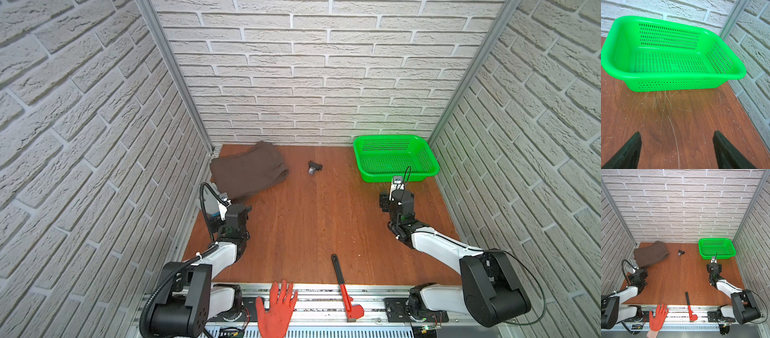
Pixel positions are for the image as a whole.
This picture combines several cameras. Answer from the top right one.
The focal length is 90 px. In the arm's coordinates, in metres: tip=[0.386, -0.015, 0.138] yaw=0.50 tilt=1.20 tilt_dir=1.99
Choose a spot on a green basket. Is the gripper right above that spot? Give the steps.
Green basket: at (672, 77)
Spot straight below the gripper: (666, 155)
Error right in the picture ≈ -0.011 m (measured parallel to the ground, though from here the point appears right of the landing spot)
Error up in the picture ≈ 0.120 m
Picture right, in the arm's axes = (cos(yaw), sin(yaw)) = (cos(0.50), sin(0.50)) = (0.878, 0.479)
Picture up, in the arm's axes = (-sin(yaw), cos(yaw)) = (-0.479, 0.878)
Move = error right * picture right + error up * picture up = -0.011 * (0.878, 0.479) + 0.120 * (-0.479, 0.878) = (-0.067, 0.100) m
Target = tip + move = (0.386, -0.015) + (-0.067, 0.100) = (0.319, 0.085) m
Length of the move = sqrt((-0.067)^2 + 0.100^2) = 0.120 m
Lined up (within 0.02 m)? 0.120 >= 0.02, so no
